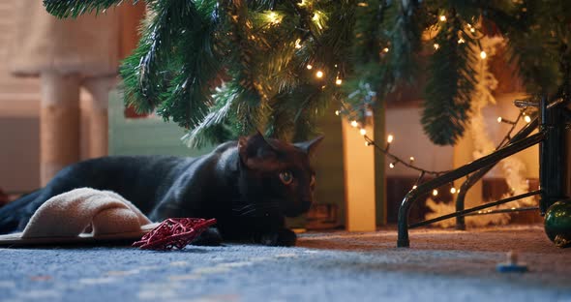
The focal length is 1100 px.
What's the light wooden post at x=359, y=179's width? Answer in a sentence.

I'd estimate 0.06 m.

